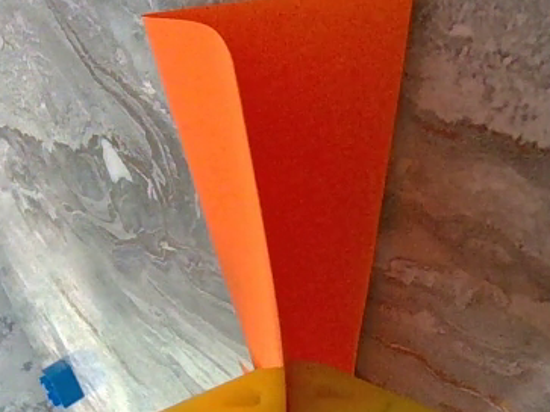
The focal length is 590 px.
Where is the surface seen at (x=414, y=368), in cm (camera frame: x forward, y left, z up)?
(12.7, -2.9, -3.4)

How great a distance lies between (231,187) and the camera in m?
0.143

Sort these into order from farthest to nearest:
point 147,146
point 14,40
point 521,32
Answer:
point 14,40 > point 147,146 > point 521,32

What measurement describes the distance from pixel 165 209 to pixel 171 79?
0.201 feet

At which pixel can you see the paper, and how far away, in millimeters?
[317, 141], 90 millimeters

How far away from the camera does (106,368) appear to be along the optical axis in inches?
15.70

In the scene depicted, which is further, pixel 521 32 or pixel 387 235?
pixel 387 235

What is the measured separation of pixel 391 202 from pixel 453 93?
0.091 feet

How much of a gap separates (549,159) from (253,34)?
1.74 inches

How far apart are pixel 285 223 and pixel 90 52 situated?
0.127 metres

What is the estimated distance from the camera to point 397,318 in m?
0.124

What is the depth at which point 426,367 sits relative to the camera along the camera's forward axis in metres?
0.123

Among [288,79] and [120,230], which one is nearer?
[288,79]

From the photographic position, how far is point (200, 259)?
7.59 inches

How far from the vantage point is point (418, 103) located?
0.094m

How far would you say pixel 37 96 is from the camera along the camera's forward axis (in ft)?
0.858

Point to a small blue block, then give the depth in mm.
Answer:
(61, 383), 521 mm

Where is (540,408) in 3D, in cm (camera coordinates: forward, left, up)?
(10.3, -4.6, -3.5)

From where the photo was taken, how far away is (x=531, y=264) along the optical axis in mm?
91
